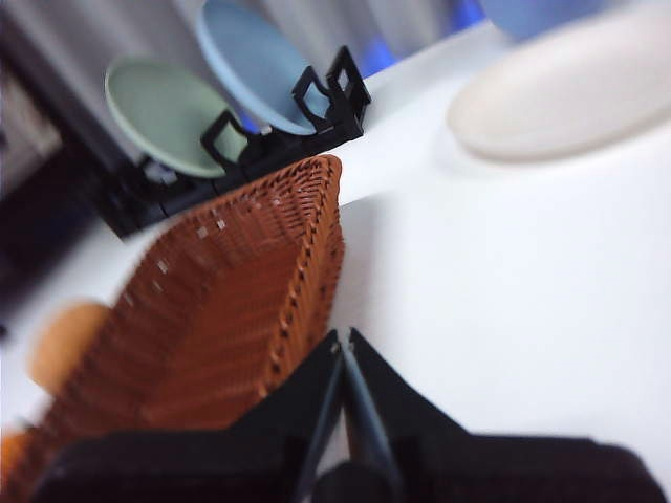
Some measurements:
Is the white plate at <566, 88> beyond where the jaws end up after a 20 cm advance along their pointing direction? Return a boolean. True
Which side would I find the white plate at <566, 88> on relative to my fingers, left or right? For alignment with the white plate at <566, 88>, the direction of travel is right.
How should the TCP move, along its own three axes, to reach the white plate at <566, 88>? The fingertips will meet the white plate at <566, 88> after a gripper-frame move of 19.0 cm to the right, 5.5 cm up and 30.9 cm forward.
